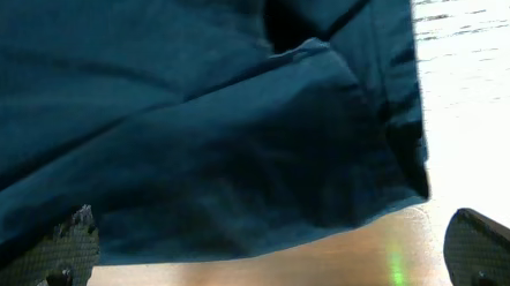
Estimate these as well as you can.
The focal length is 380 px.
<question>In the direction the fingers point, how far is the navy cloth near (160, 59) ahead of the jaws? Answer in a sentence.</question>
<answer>The gripper's remaining advance to be level with the navy cloth near (160, 59) is 0.077m.</answer>
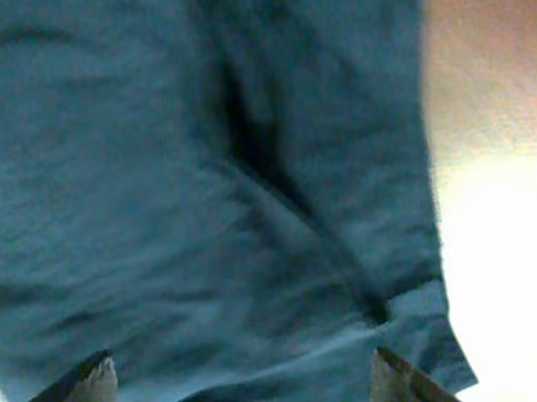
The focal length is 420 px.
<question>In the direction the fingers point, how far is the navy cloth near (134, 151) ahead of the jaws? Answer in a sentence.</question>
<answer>The gripper's remaining advance to be level with the navy cloth near (134, 151) is 0.117m.</answer>
